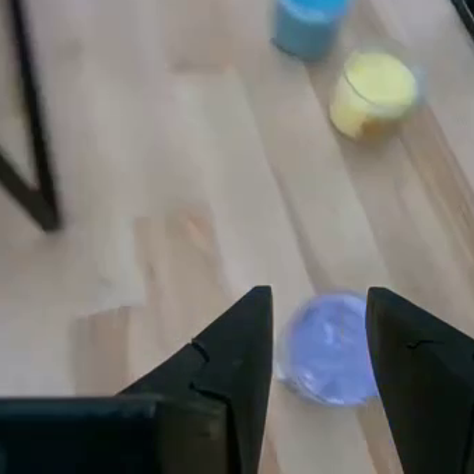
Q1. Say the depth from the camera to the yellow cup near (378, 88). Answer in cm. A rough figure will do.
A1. 27 cm

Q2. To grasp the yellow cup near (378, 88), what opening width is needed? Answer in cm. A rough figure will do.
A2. 5 cm

